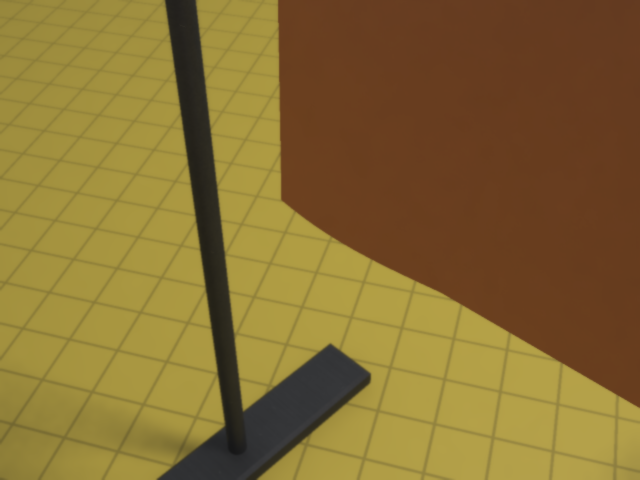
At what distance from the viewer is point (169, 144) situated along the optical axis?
0.610 metres

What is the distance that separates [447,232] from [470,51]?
0.047 metres

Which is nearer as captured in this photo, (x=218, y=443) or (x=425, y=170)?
(x=425, y=170)

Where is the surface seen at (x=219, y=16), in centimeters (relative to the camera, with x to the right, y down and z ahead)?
(-9.1, -20.3, 75.5)

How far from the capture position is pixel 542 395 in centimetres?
44.1

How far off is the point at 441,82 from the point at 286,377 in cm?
28.8

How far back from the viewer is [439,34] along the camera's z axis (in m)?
0.168

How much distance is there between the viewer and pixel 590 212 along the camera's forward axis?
16.6 centimetres

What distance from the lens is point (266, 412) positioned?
0.420 metres

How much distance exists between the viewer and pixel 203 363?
1.505 feet

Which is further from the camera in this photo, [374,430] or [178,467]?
[374,430]

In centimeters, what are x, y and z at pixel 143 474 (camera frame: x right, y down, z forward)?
(-8.6, 11.5, 40.8)

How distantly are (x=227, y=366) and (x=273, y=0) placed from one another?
505 mm

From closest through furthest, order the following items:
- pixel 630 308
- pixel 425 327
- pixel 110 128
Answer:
pixel 630 308 < pixel 425 327 < pixel 110 128

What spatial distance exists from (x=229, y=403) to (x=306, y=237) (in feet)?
0.590

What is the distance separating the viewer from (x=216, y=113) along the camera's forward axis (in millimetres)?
640

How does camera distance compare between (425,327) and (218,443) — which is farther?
(425,327)

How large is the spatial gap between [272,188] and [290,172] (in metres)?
0.347

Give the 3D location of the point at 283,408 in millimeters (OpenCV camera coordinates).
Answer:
(-18, 85, 421)

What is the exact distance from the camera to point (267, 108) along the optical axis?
0.644 m

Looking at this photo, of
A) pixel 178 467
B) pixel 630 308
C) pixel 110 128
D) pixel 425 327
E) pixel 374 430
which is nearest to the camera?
pixel 630 308

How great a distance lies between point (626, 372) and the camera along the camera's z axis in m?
0.180

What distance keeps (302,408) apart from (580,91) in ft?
0.970
